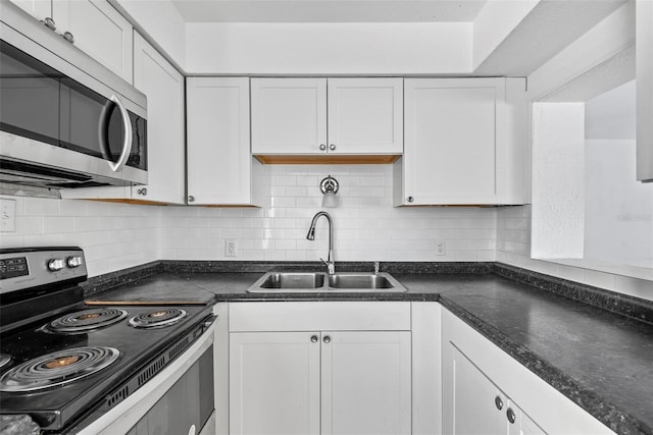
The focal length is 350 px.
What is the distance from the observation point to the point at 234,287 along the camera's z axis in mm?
1875

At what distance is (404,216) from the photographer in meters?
2.36

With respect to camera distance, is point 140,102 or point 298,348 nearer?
point 140,102

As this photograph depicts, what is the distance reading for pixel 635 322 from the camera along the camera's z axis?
1.24 metres

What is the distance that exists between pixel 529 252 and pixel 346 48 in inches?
60.3

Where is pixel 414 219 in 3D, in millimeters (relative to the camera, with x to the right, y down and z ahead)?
(586, 14, 2357)

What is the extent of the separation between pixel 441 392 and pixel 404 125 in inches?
55.8

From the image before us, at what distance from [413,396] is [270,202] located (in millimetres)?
1408

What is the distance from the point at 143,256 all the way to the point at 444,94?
6.72ft

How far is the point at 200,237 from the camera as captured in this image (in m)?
2.37

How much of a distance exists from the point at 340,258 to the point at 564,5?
1687mm

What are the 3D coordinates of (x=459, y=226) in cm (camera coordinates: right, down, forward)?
(88, 6, 236)

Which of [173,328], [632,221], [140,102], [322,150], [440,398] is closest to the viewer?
[173,328]

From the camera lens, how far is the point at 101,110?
1.18 meters

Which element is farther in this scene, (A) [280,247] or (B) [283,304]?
(A) [280,247]

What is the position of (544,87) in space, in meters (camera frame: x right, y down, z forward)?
(1.14, -0.68, 1.85)

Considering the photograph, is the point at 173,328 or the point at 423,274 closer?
the point at 173,328

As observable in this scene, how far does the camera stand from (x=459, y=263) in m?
2.34

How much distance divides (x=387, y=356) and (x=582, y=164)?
146 centimetres

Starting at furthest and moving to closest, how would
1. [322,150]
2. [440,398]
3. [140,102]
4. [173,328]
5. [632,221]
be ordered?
[632,221] > [322,150] > [440,398] > [140,102] > [173,328]

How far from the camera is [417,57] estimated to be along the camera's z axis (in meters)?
2.00

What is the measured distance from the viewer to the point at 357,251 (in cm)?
236

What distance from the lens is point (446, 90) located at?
6.68 ft
